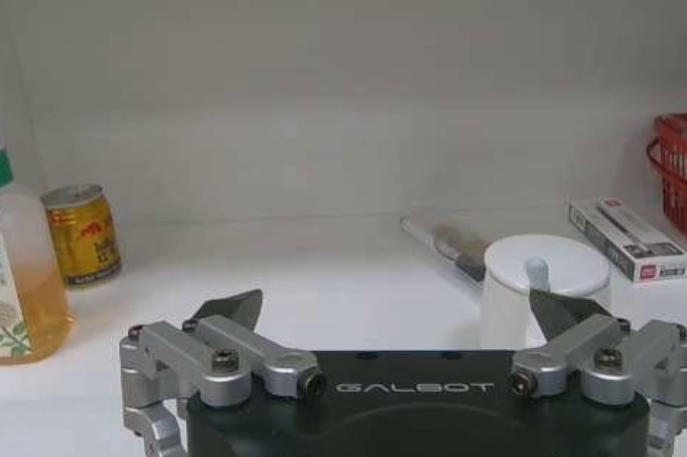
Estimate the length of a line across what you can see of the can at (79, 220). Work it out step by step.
Actual size ~ 10.0 cm
Edges: (71, 186), (95, 282)
Size in the image = sqrt((95 - 71)**2 + (282 - 186)**2) = 99 px
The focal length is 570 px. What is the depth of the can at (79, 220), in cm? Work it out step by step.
Distance = focal length * actual size / size in the image = 570 * 10.0 / 99 = 57.6 cm
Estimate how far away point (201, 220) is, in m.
0.71
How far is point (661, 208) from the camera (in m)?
0.69
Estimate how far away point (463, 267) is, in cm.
56.0
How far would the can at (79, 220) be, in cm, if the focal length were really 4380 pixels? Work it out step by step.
Distance = focal length * actual size / size in the image = 4380 * 10.0 / 99 = 442.4 cm
